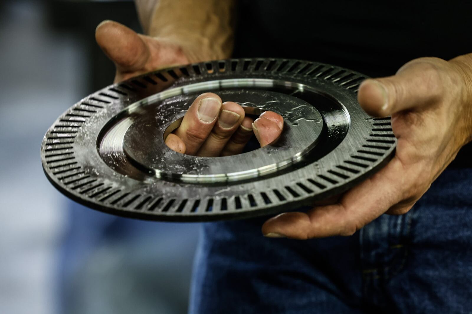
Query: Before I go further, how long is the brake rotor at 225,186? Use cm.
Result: It's 23.5 cm long.
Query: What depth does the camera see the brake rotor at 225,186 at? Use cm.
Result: Close to 43.8 cm.
